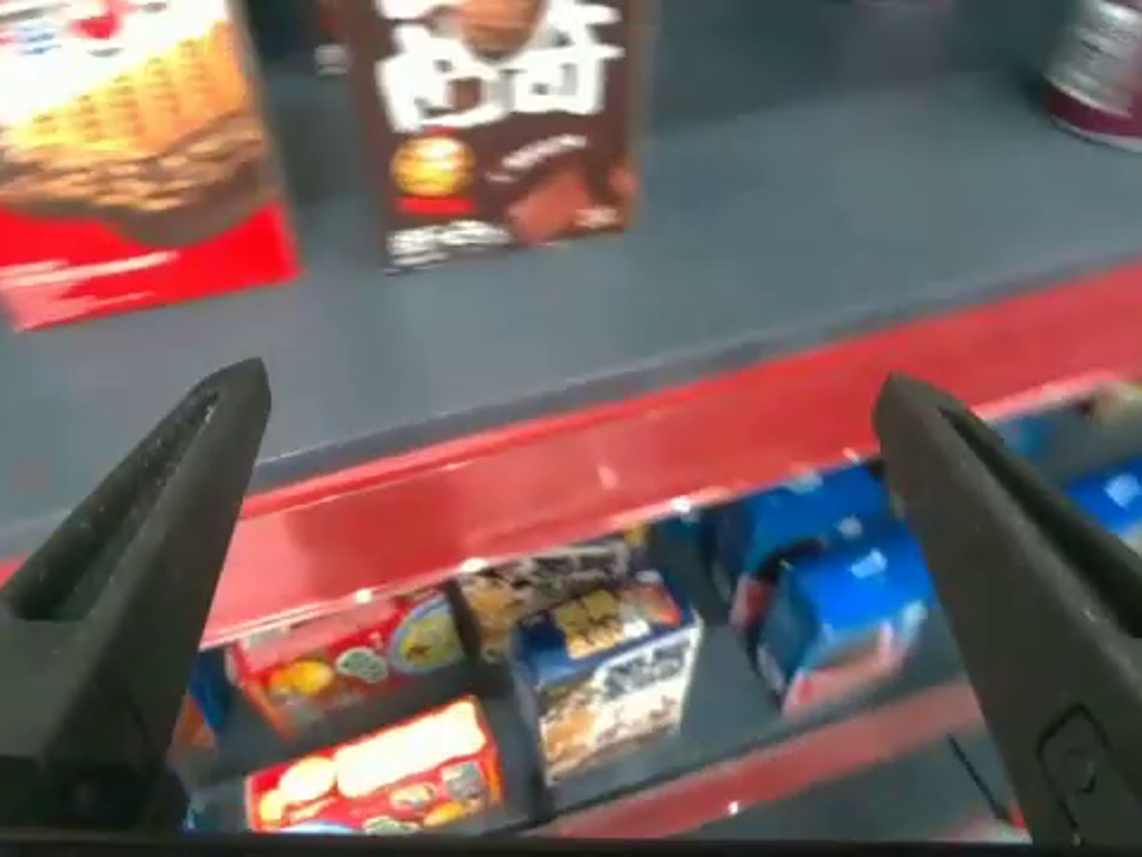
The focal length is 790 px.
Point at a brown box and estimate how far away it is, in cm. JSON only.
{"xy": [498, 120], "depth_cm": 24.2}
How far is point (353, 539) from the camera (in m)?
0.225
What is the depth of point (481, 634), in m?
0.589
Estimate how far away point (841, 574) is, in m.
0.530
